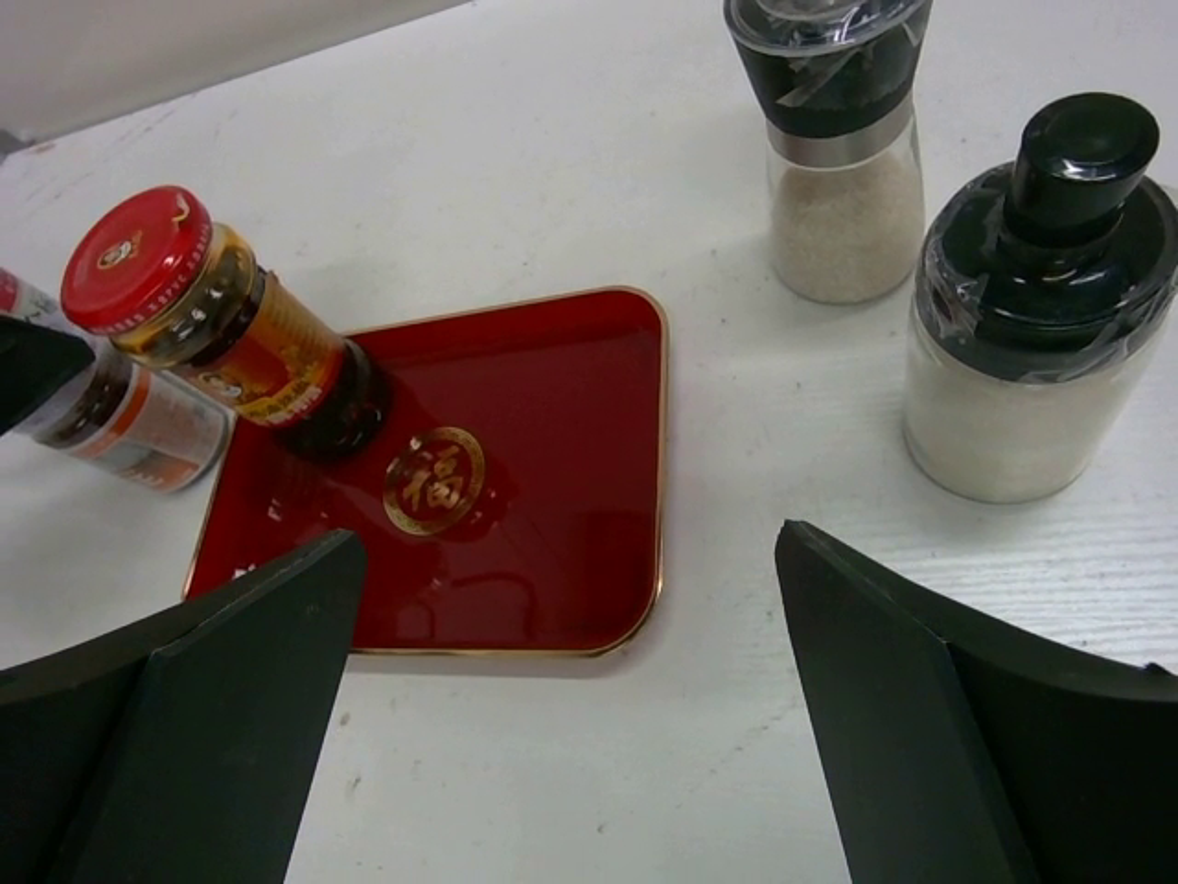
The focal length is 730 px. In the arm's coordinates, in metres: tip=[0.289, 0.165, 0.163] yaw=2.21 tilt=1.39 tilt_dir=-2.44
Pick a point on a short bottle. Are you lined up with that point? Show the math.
Short bottle: at (1050, 262)
Going straight down, the gripper lands at: (720, 676)
Error right in the image ~ 0.111 m
Error up in the image ~ 0.063 m
Image right, in the arm's axes = (cos(yaw), sin(yaw)) = (cos(2.21), sin(2.21)) = (-0.597, 0.803)
Image up, in the arm's axes = (-sin(yaw), cos(yaw)) = (-0.803, -0.597)
Move = error right * image right + error up * image up = 0.111 * (-0.597, 0.803) + 0.063 * (-0.803, -0.597) = (-0.117, 0.052) m
New position = tip + move = (0.289, 0.165) + (-0.117, 0.052) = (0.172, 0.217) m
Distance to move = sqrt((-0.117)**2 + 0.052**2) = 0.128 m
Lined up (within 0.02 m)? 0.128 >= 0.02, so no
